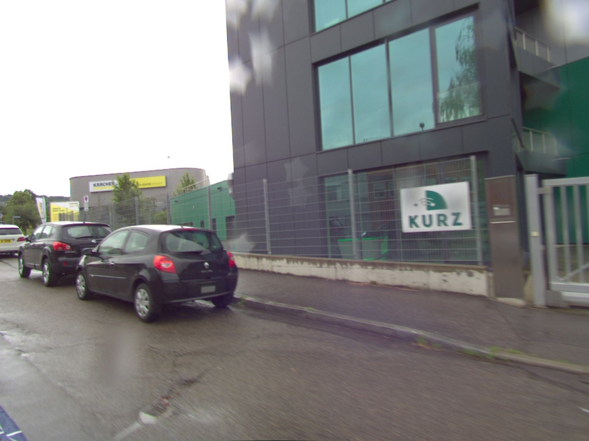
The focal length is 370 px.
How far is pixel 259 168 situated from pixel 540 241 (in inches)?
403

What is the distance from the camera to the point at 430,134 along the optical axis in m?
11.1

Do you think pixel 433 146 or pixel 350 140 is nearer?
pixel 433 146

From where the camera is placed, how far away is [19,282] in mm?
9126

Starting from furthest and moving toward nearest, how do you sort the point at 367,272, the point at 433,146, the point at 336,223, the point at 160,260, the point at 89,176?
1. the point at 89,176
2. the point at 433,146
3. the point at 336,223
4. the point at 367,272
5. the point at 160,260

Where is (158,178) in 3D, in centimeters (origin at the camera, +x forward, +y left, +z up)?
(5234, 1974, 591)

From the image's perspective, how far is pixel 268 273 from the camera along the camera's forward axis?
9276 mm

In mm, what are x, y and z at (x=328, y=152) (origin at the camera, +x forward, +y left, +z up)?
(12915, -1193, 2326)

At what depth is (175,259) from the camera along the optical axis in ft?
18.1

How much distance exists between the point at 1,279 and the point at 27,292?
3.11 meters

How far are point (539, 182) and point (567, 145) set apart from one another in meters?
14.6

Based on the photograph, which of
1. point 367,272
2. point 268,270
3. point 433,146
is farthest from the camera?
point 433,146

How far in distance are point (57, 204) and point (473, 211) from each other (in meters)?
47.0

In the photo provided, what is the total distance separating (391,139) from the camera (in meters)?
11.7

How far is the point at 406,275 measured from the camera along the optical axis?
736cm

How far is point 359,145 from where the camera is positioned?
483 inches

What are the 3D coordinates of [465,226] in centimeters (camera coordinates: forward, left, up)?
(685, -309, -10)

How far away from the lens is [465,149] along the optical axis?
10569 mm

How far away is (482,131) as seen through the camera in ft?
33.8

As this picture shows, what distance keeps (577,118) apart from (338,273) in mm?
16113

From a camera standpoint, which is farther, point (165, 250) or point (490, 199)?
point (490, 199)

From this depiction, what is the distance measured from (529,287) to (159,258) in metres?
5.96
